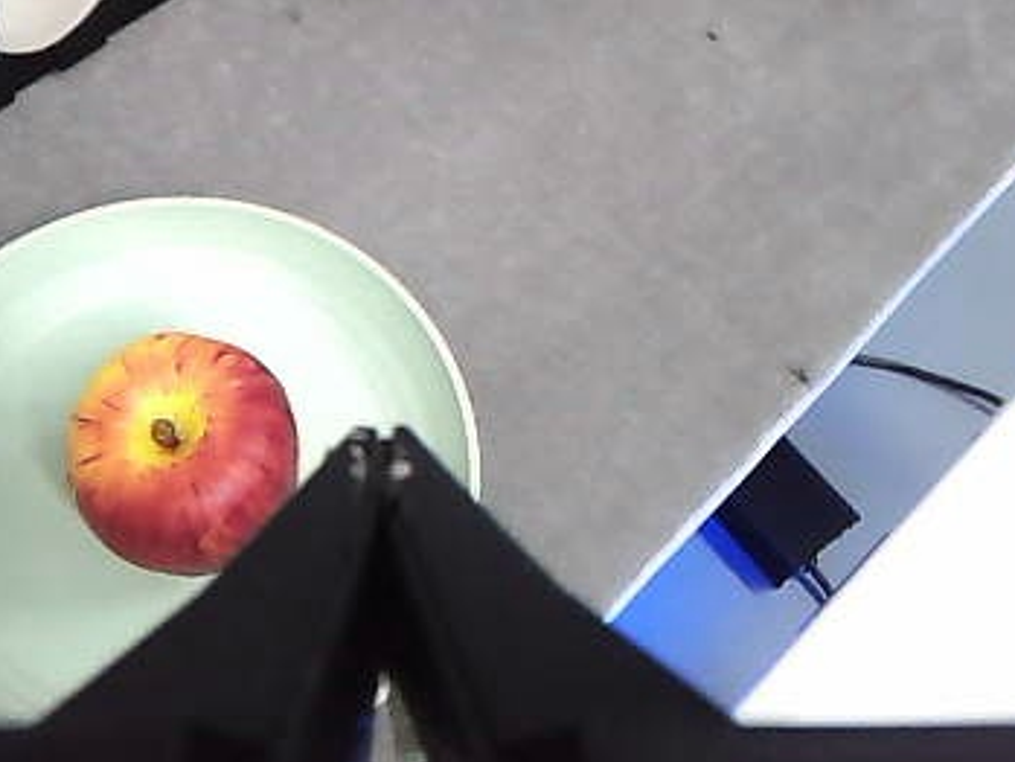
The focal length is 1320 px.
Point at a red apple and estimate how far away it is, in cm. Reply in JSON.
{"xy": [178, 434], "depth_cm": 39.7}
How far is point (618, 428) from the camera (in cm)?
47.4
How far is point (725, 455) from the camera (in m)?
0.47
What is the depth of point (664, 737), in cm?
5.7
